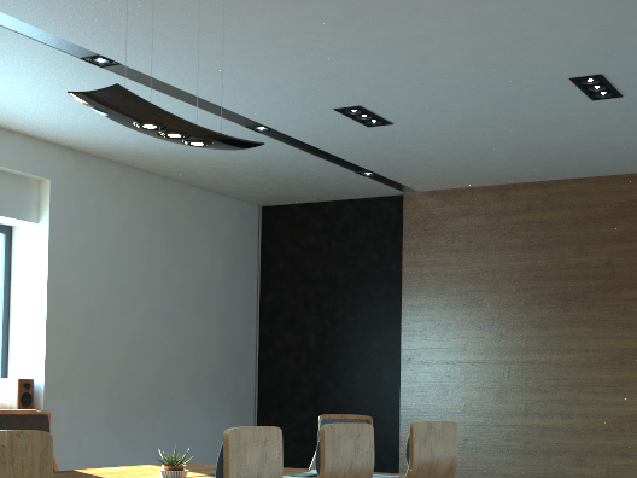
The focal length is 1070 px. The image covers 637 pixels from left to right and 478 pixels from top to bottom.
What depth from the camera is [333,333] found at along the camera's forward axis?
13.2 meters

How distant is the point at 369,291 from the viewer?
13055 millimetres

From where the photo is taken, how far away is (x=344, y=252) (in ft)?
43.7

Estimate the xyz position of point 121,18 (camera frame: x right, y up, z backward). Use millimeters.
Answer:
(-1300, 1443, -7345)

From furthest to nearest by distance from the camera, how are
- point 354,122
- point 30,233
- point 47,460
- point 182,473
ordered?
point 30,233 > point 354,122 > point 182,473 > point 47,460

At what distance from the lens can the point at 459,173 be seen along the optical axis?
38.5ft

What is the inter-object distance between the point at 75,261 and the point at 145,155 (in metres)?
1.31

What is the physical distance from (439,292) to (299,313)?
199cm

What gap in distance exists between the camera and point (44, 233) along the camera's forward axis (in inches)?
425

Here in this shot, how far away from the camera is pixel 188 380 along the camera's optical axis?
12.5 meters

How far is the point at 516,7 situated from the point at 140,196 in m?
6.11

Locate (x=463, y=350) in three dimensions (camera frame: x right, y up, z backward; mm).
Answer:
(1677, -1283, -12210)

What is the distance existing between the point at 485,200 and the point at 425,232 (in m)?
0.82

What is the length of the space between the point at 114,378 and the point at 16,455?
892cm

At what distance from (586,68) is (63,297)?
5.67m

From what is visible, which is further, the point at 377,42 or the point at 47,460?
the point at 377,42

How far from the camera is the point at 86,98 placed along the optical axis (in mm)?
5061

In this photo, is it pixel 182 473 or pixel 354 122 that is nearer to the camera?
pixel 182 473

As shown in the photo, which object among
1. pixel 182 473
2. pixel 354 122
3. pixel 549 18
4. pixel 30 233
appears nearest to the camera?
pixel 182 473

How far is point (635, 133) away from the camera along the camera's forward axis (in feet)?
32.4

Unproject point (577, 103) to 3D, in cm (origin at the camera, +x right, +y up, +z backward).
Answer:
(215, 112, -897)

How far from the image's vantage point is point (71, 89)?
9029mm

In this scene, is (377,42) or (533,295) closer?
(377,42)
